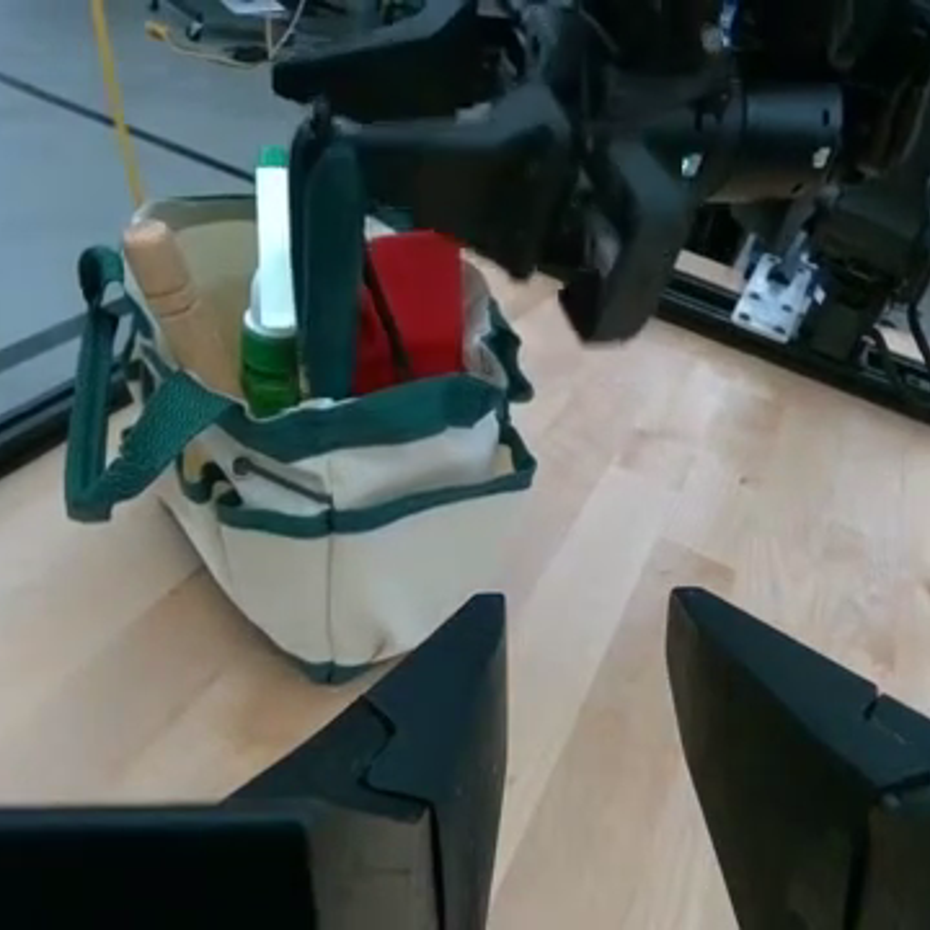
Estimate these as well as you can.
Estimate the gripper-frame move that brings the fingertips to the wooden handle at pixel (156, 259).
It's 12.5 cm to the left, 2.8 cm up and 18.6 cm forward in the gripper's frame.

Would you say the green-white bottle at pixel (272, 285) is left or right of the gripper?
Left, as far as I can tell.

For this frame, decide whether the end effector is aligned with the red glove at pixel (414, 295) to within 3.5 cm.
No

